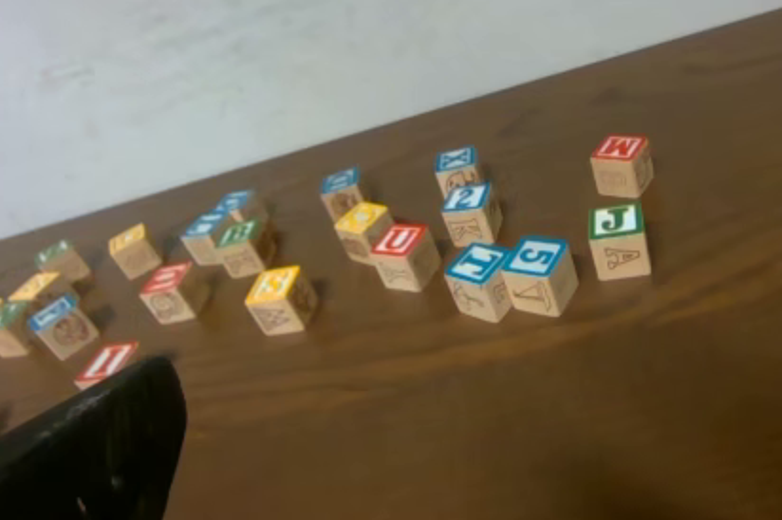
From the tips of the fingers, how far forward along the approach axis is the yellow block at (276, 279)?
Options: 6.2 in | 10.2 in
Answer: 10.2 in
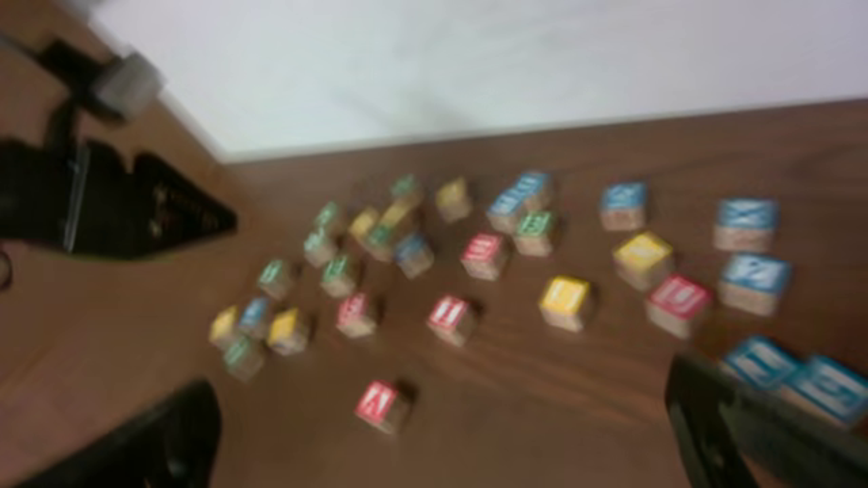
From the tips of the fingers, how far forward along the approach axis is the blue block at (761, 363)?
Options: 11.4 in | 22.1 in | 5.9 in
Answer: 5.9 in
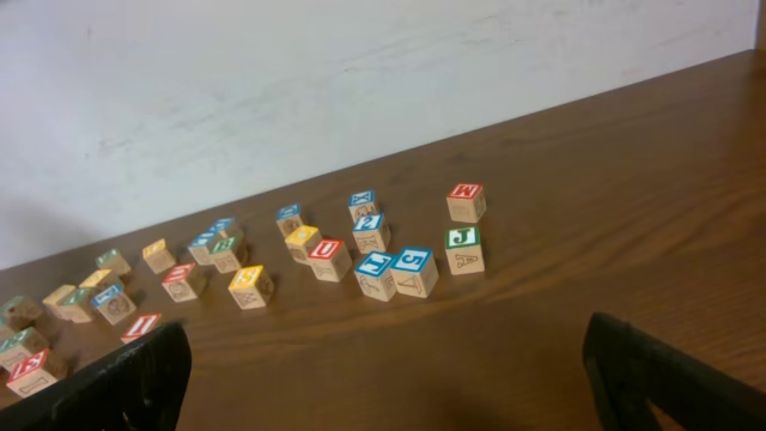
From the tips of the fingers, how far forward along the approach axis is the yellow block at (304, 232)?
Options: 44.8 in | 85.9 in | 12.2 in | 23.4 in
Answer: 12.2 in
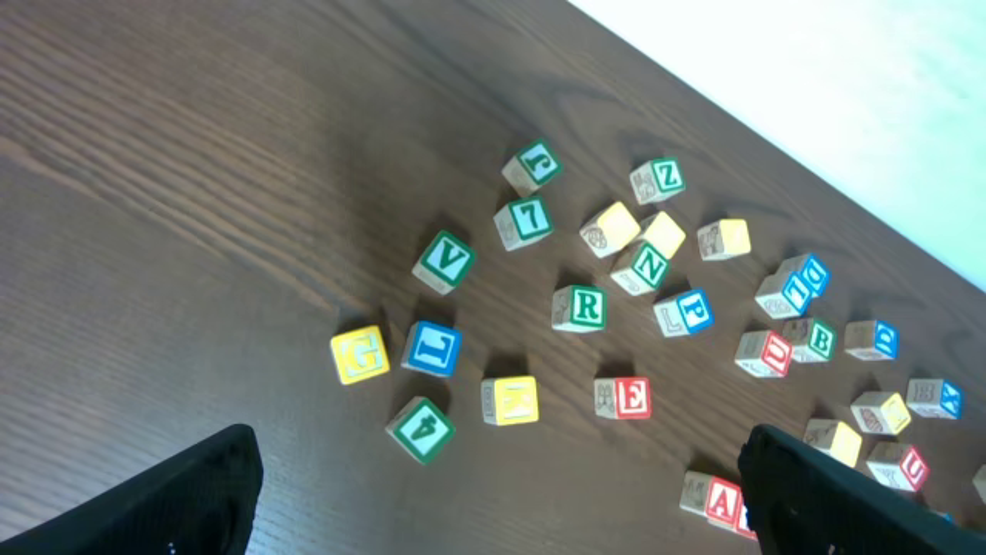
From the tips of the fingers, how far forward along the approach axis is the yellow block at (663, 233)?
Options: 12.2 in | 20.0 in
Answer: 12.2 in
